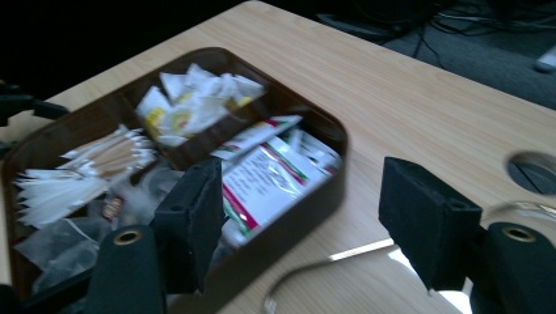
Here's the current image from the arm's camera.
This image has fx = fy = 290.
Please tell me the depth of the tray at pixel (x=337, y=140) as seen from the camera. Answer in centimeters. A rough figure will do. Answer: About 24 centimeters from the camera.
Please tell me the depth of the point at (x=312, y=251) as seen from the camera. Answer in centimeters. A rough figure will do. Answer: About 23 centimeters from the camera.
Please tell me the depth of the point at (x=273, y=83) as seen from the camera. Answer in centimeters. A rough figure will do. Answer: About 29 centimeters from the camera.
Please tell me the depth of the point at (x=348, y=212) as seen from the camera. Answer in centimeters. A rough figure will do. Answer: About 25 centimeters from the camera.
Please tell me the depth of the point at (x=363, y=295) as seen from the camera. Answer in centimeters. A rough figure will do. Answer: About 21 centimeters from the camera.
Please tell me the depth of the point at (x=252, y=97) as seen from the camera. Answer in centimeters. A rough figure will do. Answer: About 31 centimeters from the camera.
